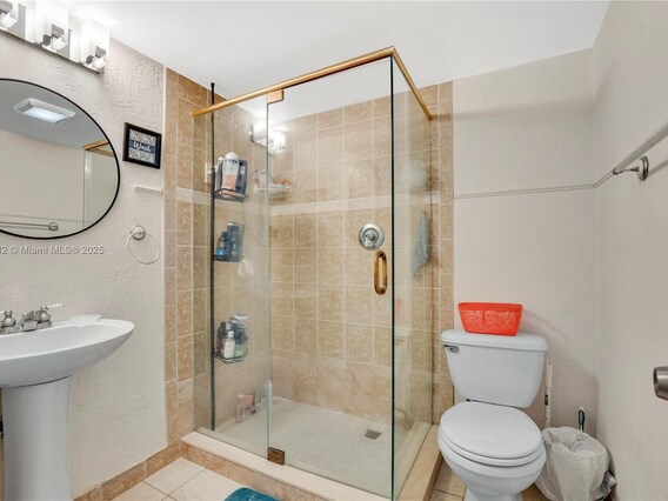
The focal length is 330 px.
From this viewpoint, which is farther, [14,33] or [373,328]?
[373,328]

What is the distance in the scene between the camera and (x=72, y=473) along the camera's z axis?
55.9 inches

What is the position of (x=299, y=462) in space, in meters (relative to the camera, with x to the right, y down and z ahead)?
(-0.18, 1.08, 1.65)

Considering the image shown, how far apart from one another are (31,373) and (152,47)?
1587 millimetres

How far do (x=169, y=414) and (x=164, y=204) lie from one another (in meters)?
1.20

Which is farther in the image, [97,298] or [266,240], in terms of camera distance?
[266,240]

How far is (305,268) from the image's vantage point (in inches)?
85.6

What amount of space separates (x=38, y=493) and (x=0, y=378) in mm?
504

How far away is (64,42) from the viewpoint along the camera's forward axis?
4.47 ft

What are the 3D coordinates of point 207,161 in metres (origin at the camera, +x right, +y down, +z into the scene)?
(-0.80, -0.56, 2.05)

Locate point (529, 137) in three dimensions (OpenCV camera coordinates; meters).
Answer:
(1.10, -0.64, 1.86)

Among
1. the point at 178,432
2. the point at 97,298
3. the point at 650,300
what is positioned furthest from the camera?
the point at 178,432

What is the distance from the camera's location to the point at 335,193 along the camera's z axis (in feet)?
6.84

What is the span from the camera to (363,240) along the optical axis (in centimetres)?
202

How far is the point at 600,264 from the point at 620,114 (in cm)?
71

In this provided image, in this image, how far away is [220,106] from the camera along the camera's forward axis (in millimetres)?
1931

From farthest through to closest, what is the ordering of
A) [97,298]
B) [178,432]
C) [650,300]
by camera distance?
[178,432] > [97,298] > [650,300]

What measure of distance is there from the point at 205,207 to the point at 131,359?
3.08 feet

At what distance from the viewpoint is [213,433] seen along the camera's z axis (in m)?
1.93

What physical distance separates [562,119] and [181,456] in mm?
2857

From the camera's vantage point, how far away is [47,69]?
136 centimetres

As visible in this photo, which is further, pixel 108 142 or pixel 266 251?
pixel 266 251

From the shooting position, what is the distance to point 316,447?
5.89 feet
